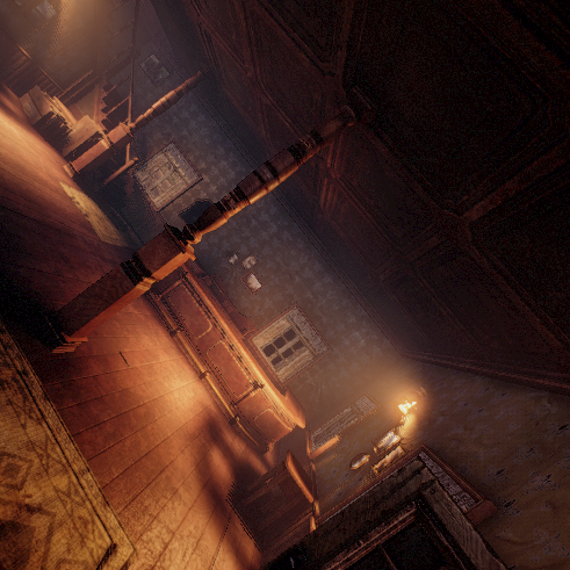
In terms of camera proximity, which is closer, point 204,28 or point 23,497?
point 23,497

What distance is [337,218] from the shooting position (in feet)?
24.1

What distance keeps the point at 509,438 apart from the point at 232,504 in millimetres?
3329

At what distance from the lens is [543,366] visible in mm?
4283

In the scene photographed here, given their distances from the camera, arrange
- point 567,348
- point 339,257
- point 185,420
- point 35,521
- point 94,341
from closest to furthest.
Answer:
point 35,521 < point 567,348 < point 94,341 < point 185,420 < point 339,257

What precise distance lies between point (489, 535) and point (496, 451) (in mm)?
1049

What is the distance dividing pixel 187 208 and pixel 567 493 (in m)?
9.73

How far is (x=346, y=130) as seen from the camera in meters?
4.57

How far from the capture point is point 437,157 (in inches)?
135

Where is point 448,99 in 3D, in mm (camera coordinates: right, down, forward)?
(1186, -1363, 2862)

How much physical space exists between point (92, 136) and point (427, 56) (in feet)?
27.2

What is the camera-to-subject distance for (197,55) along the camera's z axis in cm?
834

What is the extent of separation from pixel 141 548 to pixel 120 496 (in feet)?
1.42

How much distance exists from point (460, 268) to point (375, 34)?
2607 mm

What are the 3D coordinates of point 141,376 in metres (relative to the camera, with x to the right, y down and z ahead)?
(-1.93, 1.23, 4.79)

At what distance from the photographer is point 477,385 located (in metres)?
5.31

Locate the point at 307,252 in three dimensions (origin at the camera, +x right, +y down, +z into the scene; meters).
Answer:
(0.56, -0.88, 10.16)

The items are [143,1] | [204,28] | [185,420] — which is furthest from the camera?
[143,1]

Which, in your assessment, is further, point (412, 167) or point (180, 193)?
point (180, 193)

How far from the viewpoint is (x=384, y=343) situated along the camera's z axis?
32.1 ft

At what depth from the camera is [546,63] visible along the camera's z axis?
2.12 metres

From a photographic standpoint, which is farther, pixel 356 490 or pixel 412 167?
pixel 356 490

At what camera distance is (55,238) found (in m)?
5.15
